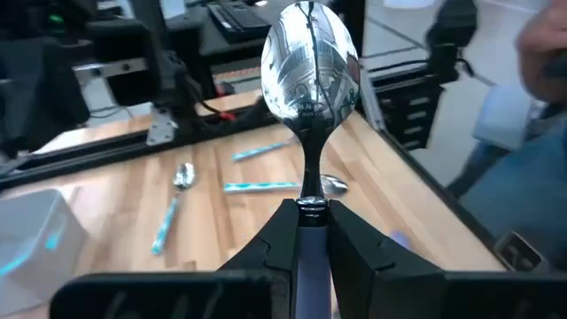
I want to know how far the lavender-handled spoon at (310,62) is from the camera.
~3.9in.

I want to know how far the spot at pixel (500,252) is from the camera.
~13.4in.

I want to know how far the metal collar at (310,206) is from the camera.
~3.8in.

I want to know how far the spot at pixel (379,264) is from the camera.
~2.4in.

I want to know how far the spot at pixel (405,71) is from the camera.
~28.1in.

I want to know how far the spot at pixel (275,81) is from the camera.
~4.1in.

